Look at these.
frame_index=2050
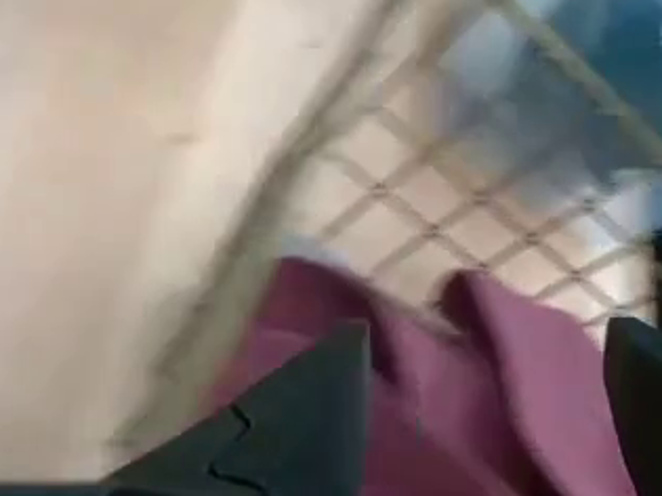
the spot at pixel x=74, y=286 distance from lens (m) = 0.23
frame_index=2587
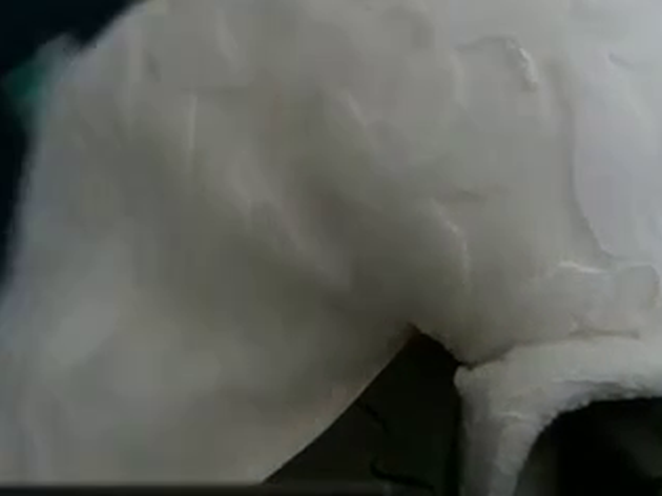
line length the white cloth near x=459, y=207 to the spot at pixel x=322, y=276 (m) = 0.02
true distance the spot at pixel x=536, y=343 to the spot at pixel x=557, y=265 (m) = 0.01
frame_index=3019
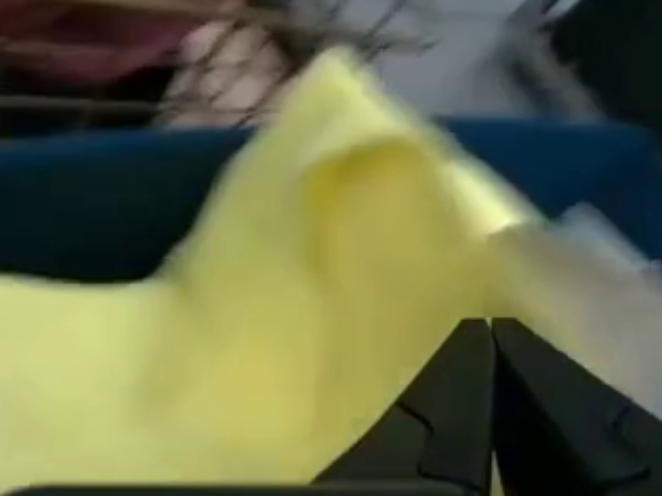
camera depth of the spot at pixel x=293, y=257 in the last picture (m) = 0.15
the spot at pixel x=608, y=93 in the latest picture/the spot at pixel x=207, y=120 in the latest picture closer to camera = spot at pixel x=207, y=120 in the latest picture
